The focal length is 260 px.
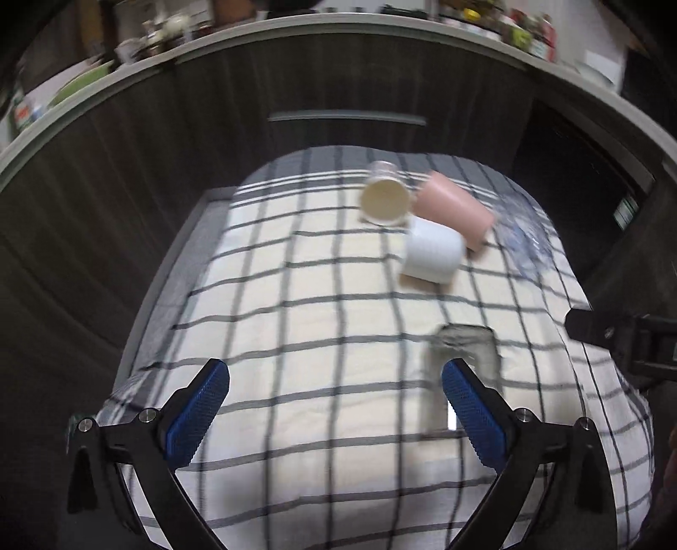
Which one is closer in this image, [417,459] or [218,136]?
[417,459]

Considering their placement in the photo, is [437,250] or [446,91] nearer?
[437,250]

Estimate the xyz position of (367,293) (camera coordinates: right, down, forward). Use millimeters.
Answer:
(36, 7, 291)

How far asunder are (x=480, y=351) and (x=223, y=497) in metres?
0.296

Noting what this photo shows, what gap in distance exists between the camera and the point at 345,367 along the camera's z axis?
0.242m

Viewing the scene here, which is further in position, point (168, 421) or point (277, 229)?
point (277, 229)

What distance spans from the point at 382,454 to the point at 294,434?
81mm

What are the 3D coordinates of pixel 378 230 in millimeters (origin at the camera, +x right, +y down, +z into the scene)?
(60, -78, 350)

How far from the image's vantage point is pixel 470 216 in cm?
29.1

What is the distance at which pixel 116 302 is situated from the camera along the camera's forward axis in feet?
2.011

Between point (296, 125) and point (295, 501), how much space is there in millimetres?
1063

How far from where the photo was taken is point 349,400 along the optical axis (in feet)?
0.732

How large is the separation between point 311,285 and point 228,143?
96.0cm

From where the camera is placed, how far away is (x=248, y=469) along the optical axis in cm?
18.1

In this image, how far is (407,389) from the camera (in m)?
0.227

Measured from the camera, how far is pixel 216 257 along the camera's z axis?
12.94 inches

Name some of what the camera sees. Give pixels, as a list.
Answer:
- clear smoky glass cup [474, 344]

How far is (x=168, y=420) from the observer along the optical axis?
0.205 ft
